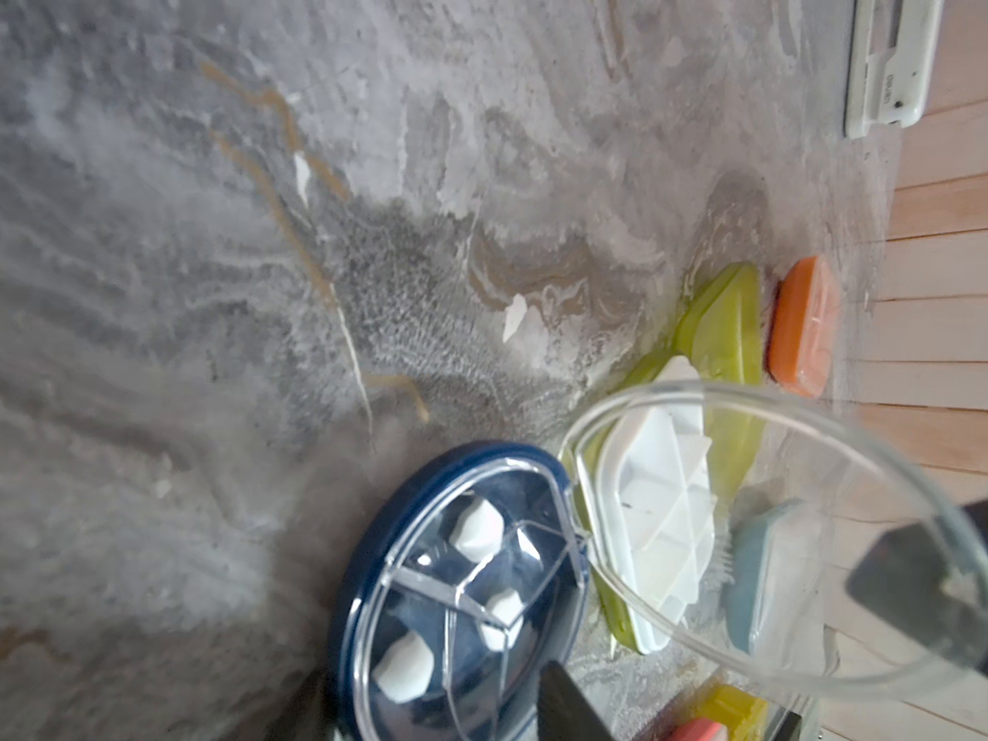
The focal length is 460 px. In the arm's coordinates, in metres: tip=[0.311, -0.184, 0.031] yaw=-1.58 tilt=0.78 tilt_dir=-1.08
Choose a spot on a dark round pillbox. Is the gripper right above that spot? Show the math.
Dark round pillbox: at (451, 628)
Spot straight below the gripper: (419, 670)
Gap right in the picture ≈ 0.010 m
Gap up in the picture ≈ 0.005 m
Picture right, in the arm's axes = (cos(yaw), sin(yaw)) = (cos(-1.58), sin(-1.58)) = (-0.009, -1.000)
Picture up, in the arm's axes = (-sin(yaw), cos(yaw)) = (1.000, -0.009)
Move = gap right × picture right + gap up × picture up = 0.010 × (-0.009, -1.000) + 0.005 × (1.000, -0.009) = (0.005, -0.010) m
New position = tip + move = (0.311, -0.184) + (0.005, -0.010) = (0.316, -0.194) m
Distance to move = √(0.005² + (-0.010)²) = 0.011 m
Lined up (within 0.02 m)? 0.011 < 0.02, so yes
